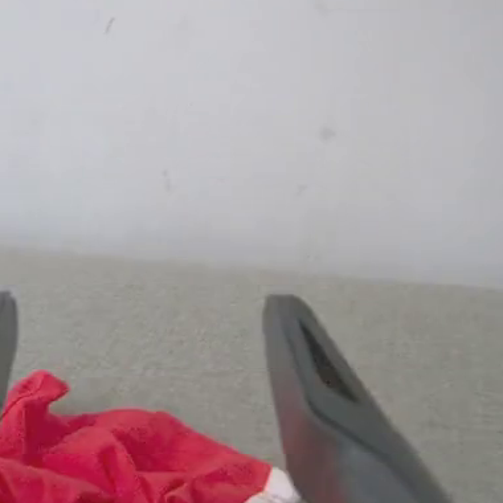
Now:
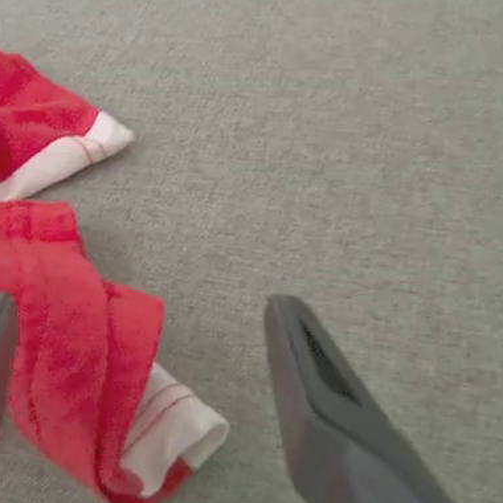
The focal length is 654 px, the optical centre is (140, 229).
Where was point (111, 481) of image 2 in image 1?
out of view
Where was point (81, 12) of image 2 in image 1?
[100, 339]
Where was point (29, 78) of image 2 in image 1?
[58, 422]
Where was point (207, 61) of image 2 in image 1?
[203, 400]
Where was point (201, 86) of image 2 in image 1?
[198, 428]
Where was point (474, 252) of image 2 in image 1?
out of view
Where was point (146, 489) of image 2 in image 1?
out of view
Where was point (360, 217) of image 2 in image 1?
out of view
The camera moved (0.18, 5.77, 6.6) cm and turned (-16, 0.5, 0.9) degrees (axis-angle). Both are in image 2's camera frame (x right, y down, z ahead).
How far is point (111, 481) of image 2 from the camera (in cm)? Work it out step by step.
Match in image 1: out of view, so can't triangulate
Estimated depth ~ 13.0 cm
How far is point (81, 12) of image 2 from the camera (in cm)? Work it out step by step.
Match in image 1: (100, 339)
Lens distortion: small
Without the rotation = (100, 339) rotated by (16, -0.5, -0.9) degrees = (95, 156)
Shift in y = 156 - 12 = 144 px
Pixels from centre = 156 - 229 = -73 px
Depth = (focal length * move down - pixels from centre * move ahead) / shift = (654 * 5.77 - (-73) * 6.6) / 144 = (3773.58 - (-481.8)) / 144 = 4255.38 / 144 = 29.6 cm
